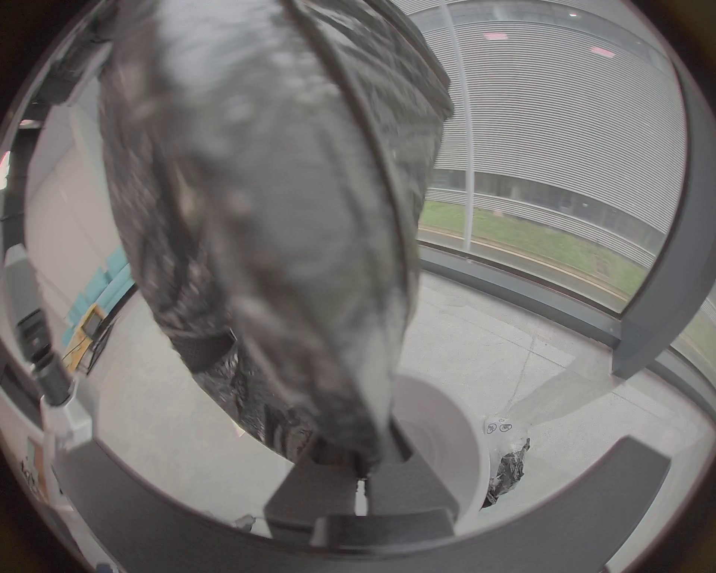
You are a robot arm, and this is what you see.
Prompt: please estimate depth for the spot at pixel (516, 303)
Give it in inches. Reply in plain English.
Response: It's 18.0 inches away.

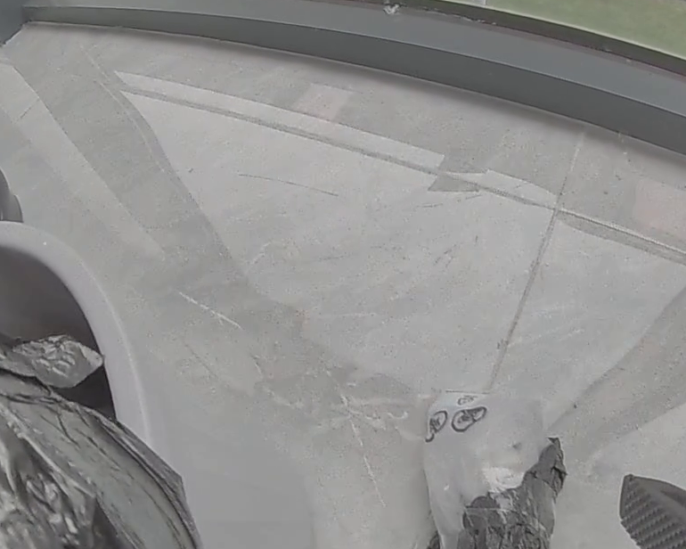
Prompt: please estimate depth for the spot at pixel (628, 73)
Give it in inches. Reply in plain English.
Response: It's 15.5 inches away.

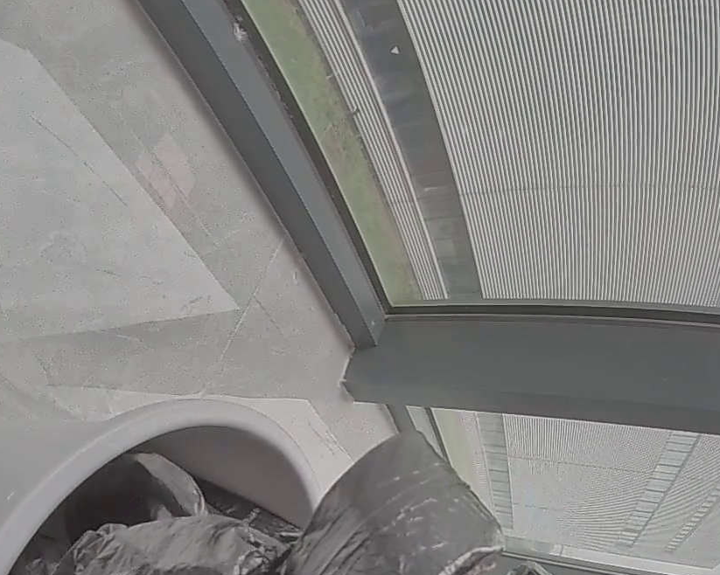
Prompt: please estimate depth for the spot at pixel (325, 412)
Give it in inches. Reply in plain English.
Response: It's 28.0 inches away.

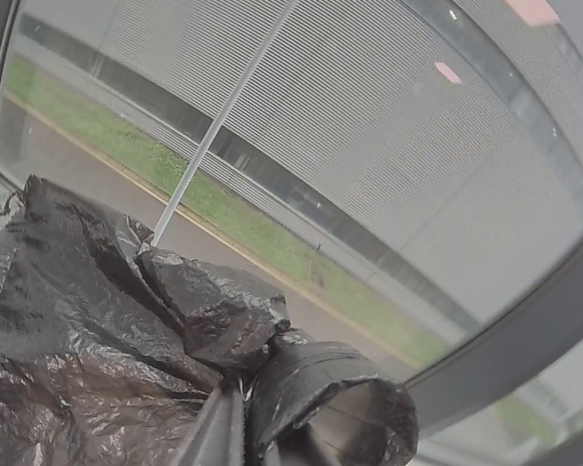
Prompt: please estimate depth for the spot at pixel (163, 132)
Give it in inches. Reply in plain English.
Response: It's 19.9 inches away.

